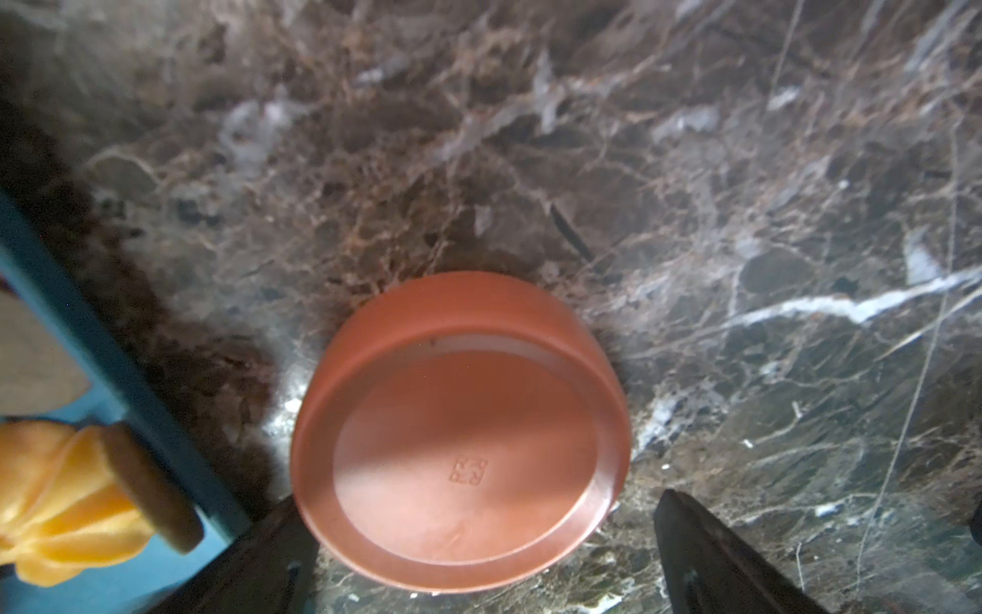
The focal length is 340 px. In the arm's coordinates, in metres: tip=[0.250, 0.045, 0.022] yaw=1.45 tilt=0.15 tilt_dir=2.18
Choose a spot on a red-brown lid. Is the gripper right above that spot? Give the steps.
Red-brown lid: pixel (462, 451)
Spot straight below the gripper: (488, 511)
Gap right in the image ≈ -0.007 m
Gap up in the image ≈ 0.028 m
Image right, in the arm's axes = (cos(yaw), sin(yaw)) = (cos(1.45), sin(1.45)) = (0.121, 0.993)
Image up, in the arm's axes = (-sin(yaw), cos(yaw)) = (-0.993, 0.121)
Move = gap right * image right + gap up * image up = -0.007 * (0.121, 0.993) + 0.028 * (-0.993, 0.121) = (-0.029, -0.004) m
New position = tip + move = (0.250, 0.045) + (-0.029, -0.004) = (0.221, 0.041) m
Length of the move = sqrt((-0.029)^2 + (-0.004)^2) = 0.029 m
Lined up (within 0.02 m)? 0.029 >= 0.02, so no
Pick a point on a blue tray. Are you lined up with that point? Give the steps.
Blue tray: pixel (114, 589)
Spot straight below the gripper: (488, 511)
Gap right in the image ≈ -0.110 m
Gap up in the image ≈ -0.024 m
Image right, in the arm's axes = (cos(yaw), sin(yaw)) = (cos(1.45), sin(1.45)) = (0.121, 0.993)
Image up, in the arm's axes = (-sin(yaw), cos(yaw)) = (-0.993, 0.121)
Move = gap right * image right + gap up * image up = -0.110 * (0.121, 0.993) + (-0.024) * (-0.993, 0.121) = (0.011, -0.112) m
New position = tip + move = (0.250, 0.045) + (0.011, -0.112) = (0.261, -0.067) m
Length of the move = sqrt(0.011^2 + (-0.112)^2) = 0.113 m
Lined up (within 0.02 m)? 0.113 >= 0.02, so no
